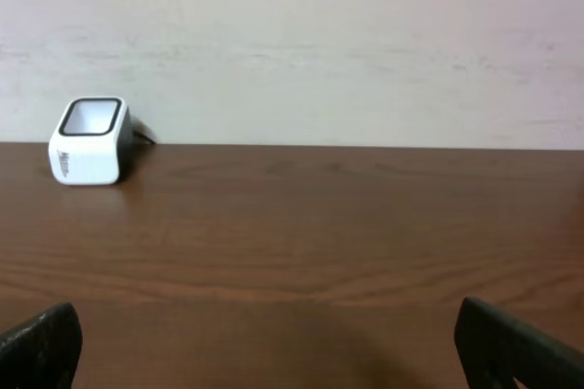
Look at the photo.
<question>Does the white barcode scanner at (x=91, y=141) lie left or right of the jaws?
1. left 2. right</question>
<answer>1.</answer>
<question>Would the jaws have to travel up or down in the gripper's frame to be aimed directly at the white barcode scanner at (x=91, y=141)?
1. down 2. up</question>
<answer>1.</answer>
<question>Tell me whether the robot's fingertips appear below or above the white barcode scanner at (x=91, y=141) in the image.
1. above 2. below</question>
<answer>2.</answer>
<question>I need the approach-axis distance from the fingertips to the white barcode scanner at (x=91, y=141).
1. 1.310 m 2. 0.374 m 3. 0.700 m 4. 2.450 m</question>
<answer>2.</answer>
